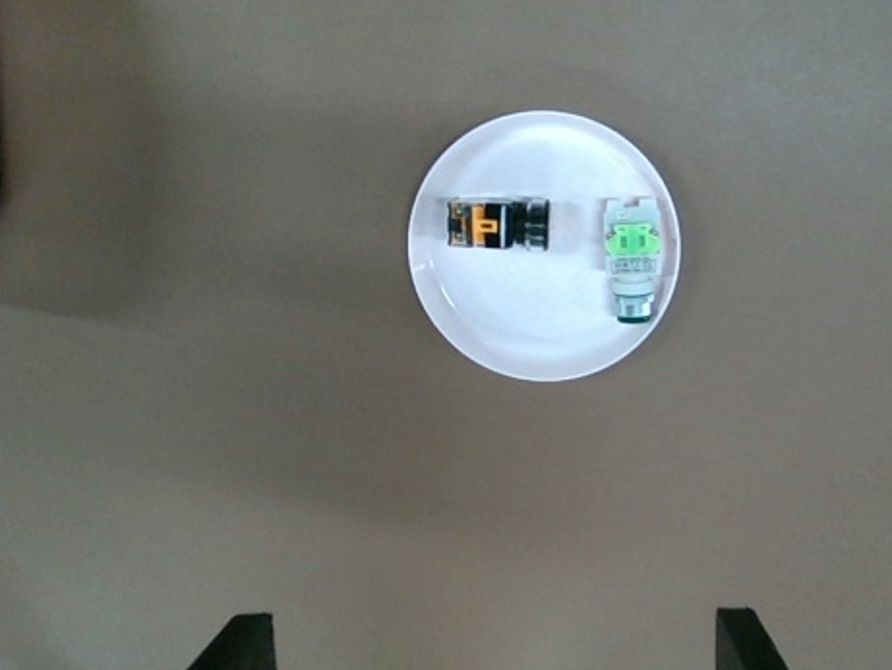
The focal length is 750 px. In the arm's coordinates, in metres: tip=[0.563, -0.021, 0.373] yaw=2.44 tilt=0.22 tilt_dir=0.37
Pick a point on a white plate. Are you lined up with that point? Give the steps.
White plate: at (529, 314)
Going straight down, the gripper lands at: (580, 273)
Offset right in the image ≈ -0.037 m
Offset up in the image ≈ -0.030 m
Image right, in the arm's axes = (cos(yaw), sin(yaw)) = (cos(2.44), sin(2.44)) = (-0.764, 0.645)
Image up, in the arm's axes = (-sin(yaw), cos(yaw)) = (-0.645, -0.764)
Move = offset right * image right + offset up * image up = -0.037 * (-0.764, 0.645) + (-0.030) * (-0.645, -0.764) = (0.048, -0.001) m
Goal = tip + move = (0.563, -0.021) + (0.048, -0.001) = (0.611, -0.022) m
Distance to move = sqrt(0.048^2 + (-0.001)^2) = 0.048 m
Lined up (within 0.02 m)? 0.048 >= 0.02, so no
